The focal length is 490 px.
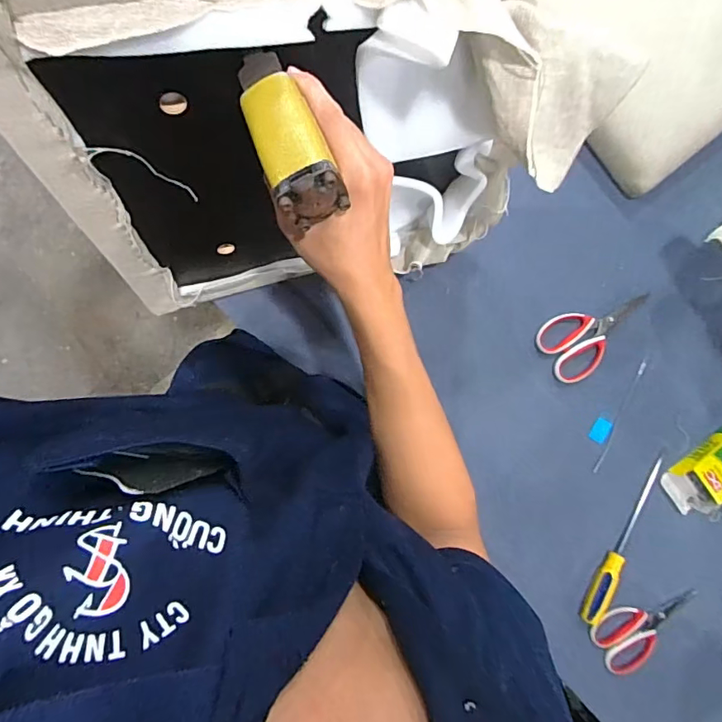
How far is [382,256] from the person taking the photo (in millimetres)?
380

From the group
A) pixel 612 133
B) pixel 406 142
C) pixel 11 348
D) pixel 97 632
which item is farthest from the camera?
pixel 11 348

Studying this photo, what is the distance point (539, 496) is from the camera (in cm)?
75.4

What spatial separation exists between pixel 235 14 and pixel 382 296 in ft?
0.70

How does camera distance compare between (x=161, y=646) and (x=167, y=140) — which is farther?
(x=167, y=140)

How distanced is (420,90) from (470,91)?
45 mm

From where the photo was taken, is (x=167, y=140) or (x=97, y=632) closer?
(x=97, y=632)

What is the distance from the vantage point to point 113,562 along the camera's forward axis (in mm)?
173

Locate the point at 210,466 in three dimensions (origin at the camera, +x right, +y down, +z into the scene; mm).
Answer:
(-70, 49, 227)

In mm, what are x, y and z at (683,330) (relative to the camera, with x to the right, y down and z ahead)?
(509, -48, 773)

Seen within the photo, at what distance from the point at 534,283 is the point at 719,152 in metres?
0.33

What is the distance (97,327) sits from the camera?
1.44 m

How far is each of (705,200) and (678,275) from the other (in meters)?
0.12

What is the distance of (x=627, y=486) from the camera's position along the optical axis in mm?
761

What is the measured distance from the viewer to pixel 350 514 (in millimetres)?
266

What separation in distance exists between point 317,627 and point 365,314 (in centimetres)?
24.5

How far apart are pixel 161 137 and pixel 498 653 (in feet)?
2.18

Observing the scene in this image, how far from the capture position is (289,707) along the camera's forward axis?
17.2cm

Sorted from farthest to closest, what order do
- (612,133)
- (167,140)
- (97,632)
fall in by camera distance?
1. (612,133)
2. (167,140)
3. (97,632)

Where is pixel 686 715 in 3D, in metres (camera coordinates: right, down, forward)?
(0.529, 0.578, 0.797)

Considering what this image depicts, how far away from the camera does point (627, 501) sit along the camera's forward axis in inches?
29.97

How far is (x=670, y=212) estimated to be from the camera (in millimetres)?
745

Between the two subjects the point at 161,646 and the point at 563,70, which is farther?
the point at 563,70
